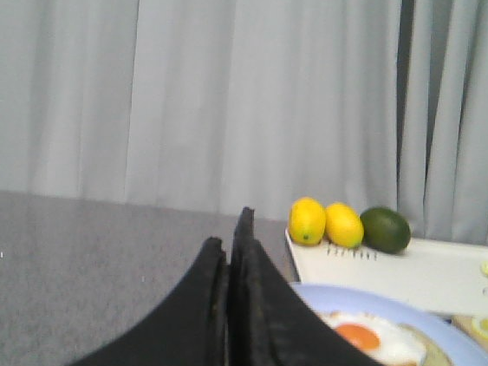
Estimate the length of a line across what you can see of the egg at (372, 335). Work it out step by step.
Physical size ≈ 8.8 cm
Opposite edges: (332, 313), (423, 362)
Size in pixels = √((423 − 332)² + (362 − 313)²) = 103 px
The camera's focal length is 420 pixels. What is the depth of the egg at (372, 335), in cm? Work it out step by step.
Depth = focal length × physical size ÷ size in pixels = 420 × 8.8 ÷ 103 = 35.9 cm
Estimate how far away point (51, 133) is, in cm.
80.0
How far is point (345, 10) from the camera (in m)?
0.75
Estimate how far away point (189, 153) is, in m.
0.81
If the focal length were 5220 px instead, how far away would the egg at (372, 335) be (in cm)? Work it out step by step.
Depth = focal length × physical size ÷ size in pixels = 5220 × 8.8 ÷ 103 = 446.0 cm
